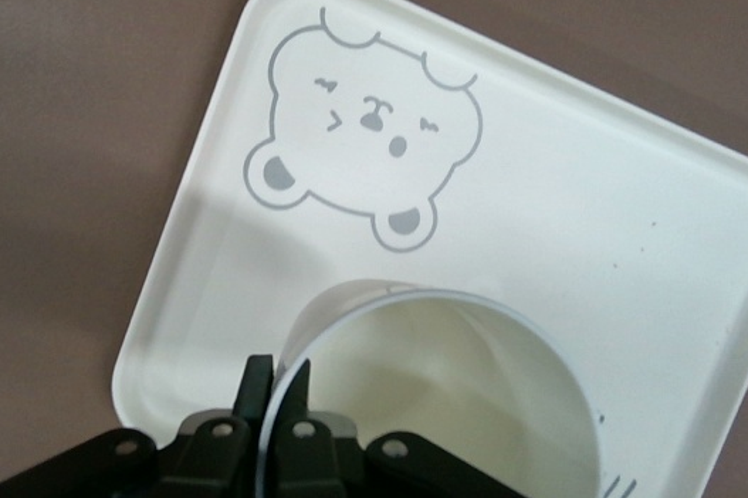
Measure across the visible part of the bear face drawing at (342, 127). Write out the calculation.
Physical size ≈ 8.9 cm
Opposite edges: (273, 97), (449, 175)
Apparent size = √((449 − 273)² + (175 − 97)²) = 193 px
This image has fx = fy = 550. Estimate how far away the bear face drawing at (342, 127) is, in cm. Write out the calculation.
Depth = focal length × physical size / apparent size = 550 × 8.9 / 193 = 25.4 cm
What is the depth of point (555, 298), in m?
0.27
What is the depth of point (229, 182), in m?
0.24
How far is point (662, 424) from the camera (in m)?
0.29
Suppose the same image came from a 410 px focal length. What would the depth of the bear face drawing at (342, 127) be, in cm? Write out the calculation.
Depth = focal length × physical size / apparent size = 410 × 8.9 / 193 = 18.9 cm
